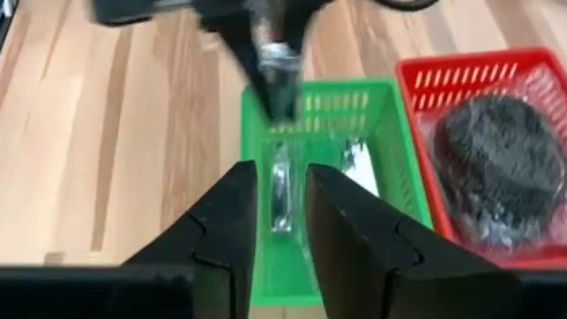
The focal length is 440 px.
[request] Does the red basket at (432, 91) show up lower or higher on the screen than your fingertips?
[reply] higher
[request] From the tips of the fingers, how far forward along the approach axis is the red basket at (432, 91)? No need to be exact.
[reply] around 23 centimetres
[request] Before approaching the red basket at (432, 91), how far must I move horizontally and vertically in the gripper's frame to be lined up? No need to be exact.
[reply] 14 centimetres to the right, 6 centimetres down
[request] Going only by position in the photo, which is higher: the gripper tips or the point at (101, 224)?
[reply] the gripper tips
